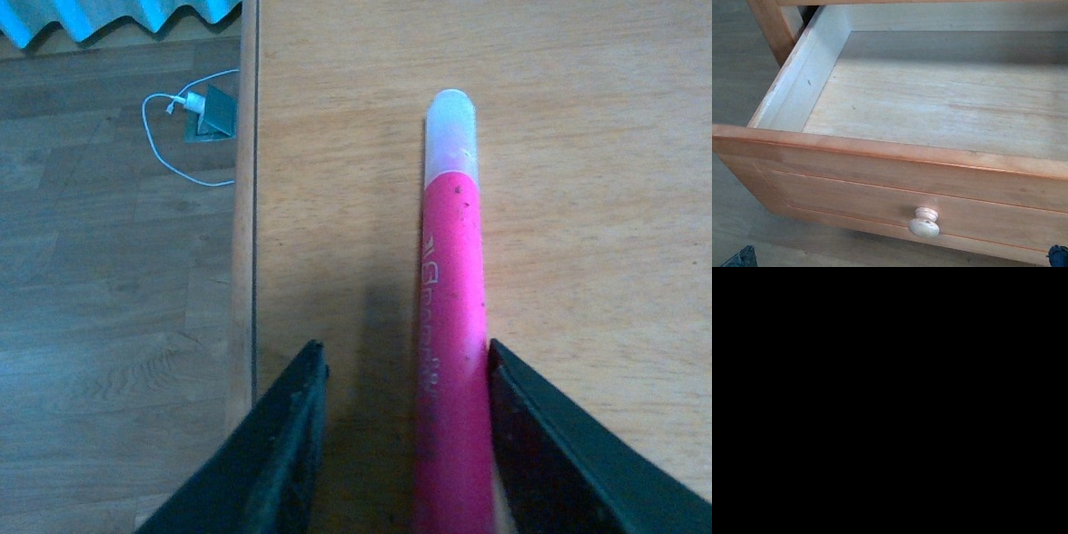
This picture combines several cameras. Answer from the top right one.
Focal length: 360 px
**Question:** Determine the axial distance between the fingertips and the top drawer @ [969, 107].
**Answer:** Close to 0.297 m.

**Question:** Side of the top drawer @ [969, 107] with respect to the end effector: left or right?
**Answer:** Right, judging by the image.

